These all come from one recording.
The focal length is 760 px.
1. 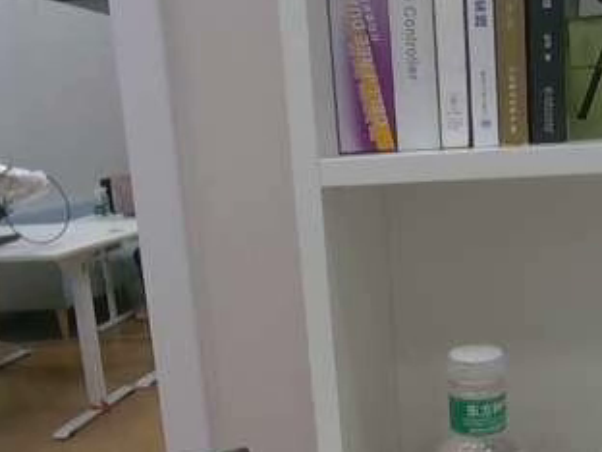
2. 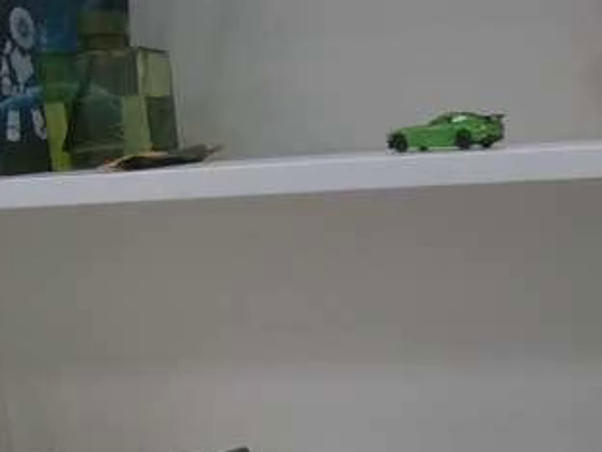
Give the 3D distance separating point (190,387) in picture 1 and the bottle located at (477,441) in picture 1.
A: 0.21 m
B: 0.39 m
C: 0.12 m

B

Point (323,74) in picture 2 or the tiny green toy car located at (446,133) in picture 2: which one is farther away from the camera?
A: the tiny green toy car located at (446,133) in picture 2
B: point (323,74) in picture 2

B

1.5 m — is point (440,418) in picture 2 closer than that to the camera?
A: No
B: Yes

B

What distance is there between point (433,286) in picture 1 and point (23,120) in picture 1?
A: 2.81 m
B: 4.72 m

B

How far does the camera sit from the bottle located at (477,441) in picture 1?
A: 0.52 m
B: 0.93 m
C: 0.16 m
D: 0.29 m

A

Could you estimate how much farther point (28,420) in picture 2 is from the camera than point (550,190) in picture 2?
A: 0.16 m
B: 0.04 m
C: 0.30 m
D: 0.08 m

A

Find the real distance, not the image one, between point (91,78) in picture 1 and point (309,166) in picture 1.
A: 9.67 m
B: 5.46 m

B

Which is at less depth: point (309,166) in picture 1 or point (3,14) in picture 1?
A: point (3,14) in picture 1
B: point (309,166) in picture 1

B

